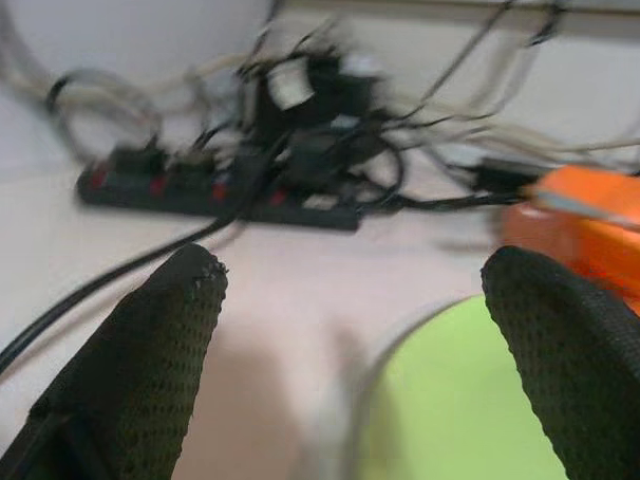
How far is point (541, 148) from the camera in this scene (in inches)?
20.19

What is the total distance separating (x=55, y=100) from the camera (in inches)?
16.44

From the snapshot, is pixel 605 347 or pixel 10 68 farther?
pixel 10 68

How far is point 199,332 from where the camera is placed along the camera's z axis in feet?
0.283

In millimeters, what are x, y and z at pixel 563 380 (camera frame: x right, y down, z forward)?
(41, 24, 72)

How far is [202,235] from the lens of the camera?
285mm

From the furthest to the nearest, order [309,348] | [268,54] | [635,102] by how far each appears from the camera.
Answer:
[268,54] → [635,102] → [309,348]

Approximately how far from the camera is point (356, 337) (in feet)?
0.842

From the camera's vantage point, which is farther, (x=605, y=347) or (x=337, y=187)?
(x=337, y=187)

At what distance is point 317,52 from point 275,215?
27.9 cm

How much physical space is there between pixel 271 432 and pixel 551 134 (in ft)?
1.618

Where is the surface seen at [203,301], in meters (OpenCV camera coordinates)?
(-0.024, 0.013, 0.088)

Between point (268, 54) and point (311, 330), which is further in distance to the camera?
point (268, 54)

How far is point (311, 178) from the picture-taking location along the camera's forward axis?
358mm

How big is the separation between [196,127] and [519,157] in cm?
41.3

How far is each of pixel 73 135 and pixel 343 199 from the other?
0.298 metres

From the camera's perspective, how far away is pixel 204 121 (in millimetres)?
579

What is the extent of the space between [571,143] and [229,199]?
41.1cm

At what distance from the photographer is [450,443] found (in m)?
0.188

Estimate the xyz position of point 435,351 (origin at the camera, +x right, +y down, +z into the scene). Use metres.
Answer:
(0.063, 0.061, 0.233)

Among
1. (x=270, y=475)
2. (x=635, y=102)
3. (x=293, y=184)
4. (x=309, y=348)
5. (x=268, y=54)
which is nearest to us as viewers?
(x=270, y=475)

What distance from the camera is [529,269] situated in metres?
0.087

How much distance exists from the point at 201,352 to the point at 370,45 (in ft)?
1.991
